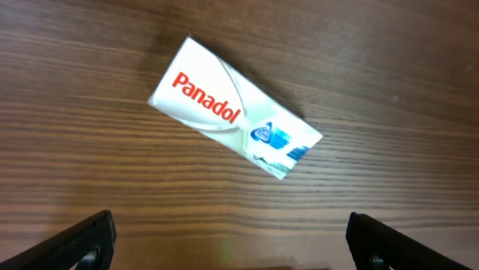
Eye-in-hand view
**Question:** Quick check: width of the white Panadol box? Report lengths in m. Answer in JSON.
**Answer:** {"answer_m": 0.047}

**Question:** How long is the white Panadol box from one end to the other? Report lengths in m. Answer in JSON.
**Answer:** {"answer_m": 0.117}

